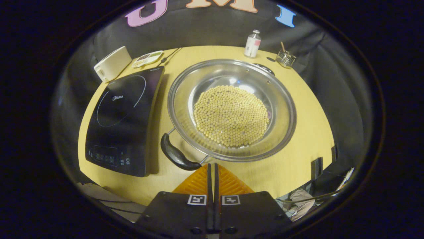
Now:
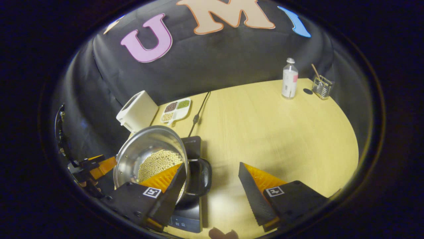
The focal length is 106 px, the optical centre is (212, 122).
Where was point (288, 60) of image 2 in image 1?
[254, 30]
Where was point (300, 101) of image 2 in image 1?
[260, 62]
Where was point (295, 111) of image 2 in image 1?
hidden
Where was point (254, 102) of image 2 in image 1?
[217, 55]
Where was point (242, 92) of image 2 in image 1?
[209, 49]
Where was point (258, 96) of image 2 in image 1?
[222, 53]
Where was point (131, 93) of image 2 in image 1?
[112, 50]
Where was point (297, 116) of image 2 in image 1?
hidden
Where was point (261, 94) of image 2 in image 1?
[225, 52]
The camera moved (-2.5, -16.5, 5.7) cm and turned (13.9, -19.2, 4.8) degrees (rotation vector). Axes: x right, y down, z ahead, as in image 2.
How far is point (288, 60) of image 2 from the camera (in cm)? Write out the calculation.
In image 1: (254, 30)
Lens distortion: too large to triangulate
Depth ≈ 24.2 cm
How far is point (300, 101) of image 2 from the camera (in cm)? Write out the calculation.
In image 1: (260, 62)
Lens distortion: too large to triangulate
Depth ≈ 33.0 cm
